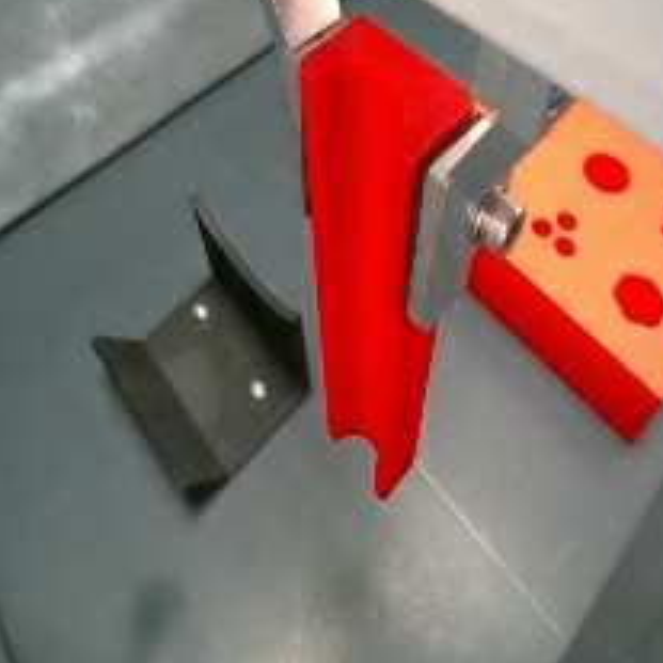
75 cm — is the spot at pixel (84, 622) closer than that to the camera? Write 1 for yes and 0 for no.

1

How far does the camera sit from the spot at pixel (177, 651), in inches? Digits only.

12.0

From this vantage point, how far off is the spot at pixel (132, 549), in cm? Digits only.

33.5

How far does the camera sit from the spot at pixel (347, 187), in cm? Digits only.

15.9

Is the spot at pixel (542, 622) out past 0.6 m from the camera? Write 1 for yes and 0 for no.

0

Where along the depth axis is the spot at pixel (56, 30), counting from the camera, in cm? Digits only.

47.9

